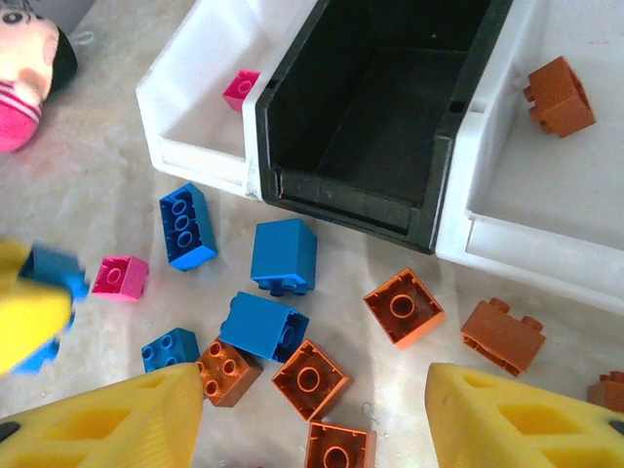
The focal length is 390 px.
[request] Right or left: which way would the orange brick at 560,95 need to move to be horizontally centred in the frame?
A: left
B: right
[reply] A
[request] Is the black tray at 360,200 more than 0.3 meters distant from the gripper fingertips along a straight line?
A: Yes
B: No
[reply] B
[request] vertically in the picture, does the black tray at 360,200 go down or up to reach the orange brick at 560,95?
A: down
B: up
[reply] B
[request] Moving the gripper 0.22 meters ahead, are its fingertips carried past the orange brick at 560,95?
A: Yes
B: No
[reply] A
